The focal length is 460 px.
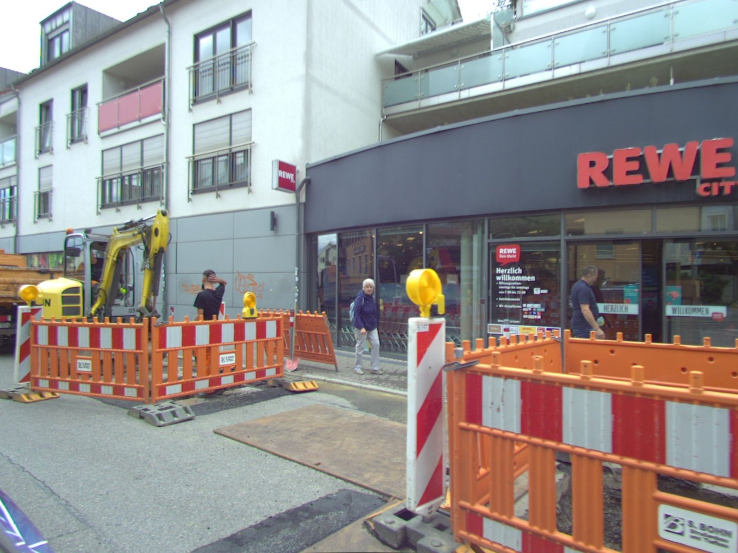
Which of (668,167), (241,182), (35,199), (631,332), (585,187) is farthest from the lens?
(35,199)

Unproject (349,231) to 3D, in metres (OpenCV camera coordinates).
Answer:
(-0.45, -1.01, 10.71)

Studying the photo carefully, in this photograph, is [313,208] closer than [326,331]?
No

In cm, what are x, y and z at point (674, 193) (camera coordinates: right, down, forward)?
(453, -119, 686)

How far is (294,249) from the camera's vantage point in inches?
472

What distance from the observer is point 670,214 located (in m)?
7.41

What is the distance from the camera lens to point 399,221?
9534 millimetres

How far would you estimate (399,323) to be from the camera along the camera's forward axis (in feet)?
39.2

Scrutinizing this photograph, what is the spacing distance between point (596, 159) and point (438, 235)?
724 centimetres

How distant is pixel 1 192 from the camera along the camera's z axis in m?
23.0

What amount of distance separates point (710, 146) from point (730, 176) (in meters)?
0.51

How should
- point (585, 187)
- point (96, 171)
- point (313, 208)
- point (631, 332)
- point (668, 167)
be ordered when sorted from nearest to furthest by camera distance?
1. point (631, 332)
2. point (668, 167)
3. point (585, 187)
4. point (313, 208)
5. point (96, 171)

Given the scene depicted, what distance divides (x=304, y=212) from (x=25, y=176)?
55.3 feet

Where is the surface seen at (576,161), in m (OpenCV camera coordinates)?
(3.34, -1.79, 7.41)

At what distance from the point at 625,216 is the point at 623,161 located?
1074 mm

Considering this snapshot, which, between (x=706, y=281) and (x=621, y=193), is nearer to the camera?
(x=621, y=193)

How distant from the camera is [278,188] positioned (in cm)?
1143

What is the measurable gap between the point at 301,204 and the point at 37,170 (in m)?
15.6

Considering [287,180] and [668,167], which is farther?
[287,180]

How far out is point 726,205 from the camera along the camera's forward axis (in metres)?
7.17

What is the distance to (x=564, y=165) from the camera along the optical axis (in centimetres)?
757

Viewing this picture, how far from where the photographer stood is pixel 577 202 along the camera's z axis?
7451 mm

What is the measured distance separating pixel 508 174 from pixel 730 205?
3.36 metres
